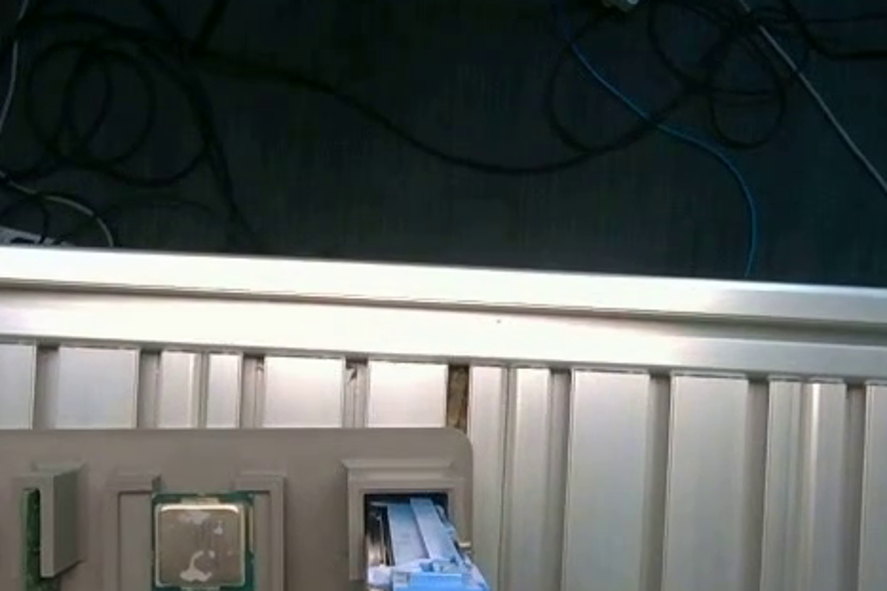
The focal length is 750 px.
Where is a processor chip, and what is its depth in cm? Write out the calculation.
Pixel: (200, 531)
Endpoints: (154, 546), (249, 546)
Apparent size = 249 − 154 = 95 px
Real size ≈ 3.4 cm
Depth = focal length × real size ÷ apparent size = 750 × 3.4 ÷ 95 = 26.8 cm
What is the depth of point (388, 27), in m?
1.110
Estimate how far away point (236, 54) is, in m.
1.109
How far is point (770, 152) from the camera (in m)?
1.127
